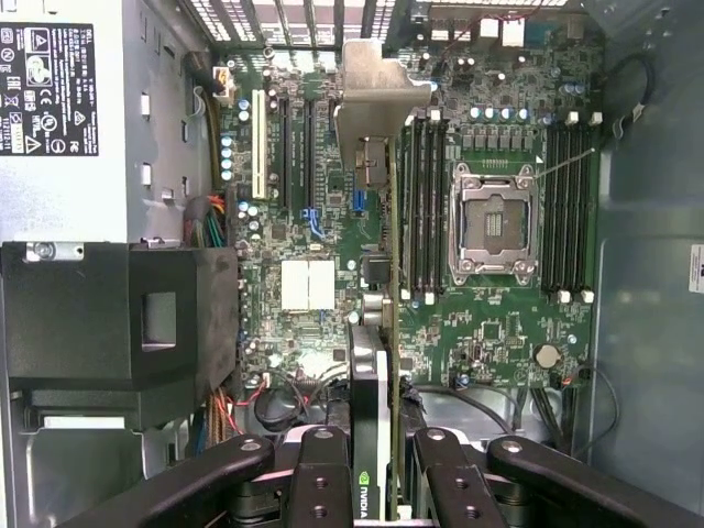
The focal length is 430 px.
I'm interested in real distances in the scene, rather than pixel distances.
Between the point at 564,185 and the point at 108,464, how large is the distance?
43.0cm

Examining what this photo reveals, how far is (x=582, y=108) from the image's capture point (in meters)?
0.363

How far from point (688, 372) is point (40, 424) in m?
0.398

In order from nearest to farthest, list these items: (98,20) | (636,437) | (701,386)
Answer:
(98,20)
(701,386)
(636,437)

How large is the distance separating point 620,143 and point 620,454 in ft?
0.830

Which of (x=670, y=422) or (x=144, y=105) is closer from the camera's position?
(x=144, y=105)

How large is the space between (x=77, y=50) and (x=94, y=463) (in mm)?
270

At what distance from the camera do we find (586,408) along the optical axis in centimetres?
38.3

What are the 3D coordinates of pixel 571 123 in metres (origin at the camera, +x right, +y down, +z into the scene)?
(0.179, -0.118, 0.350)

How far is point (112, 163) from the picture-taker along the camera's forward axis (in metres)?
0.217

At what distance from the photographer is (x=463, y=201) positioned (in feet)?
1.193

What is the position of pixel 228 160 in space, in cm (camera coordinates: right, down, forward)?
(-10.0, -8.9, 35.3)

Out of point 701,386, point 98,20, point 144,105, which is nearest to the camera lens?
point 98,20

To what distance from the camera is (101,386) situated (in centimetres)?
22.7

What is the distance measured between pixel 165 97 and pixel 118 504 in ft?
0.835

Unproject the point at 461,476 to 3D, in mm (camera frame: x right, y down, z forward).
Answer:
(22, 41, 85)

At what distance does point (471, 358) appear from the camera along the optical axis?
1.237 feet

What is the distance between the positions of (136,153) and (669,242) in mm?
343

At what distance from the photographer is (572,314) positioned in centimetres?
37.8

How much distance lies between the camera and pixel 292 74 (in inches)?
14.01

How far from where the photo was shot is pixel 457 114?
0.362m

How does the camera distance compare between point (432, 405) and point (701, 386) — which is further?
point (432, 405)

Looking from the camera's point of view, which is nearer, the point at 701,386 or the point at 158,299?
the point at 158,299
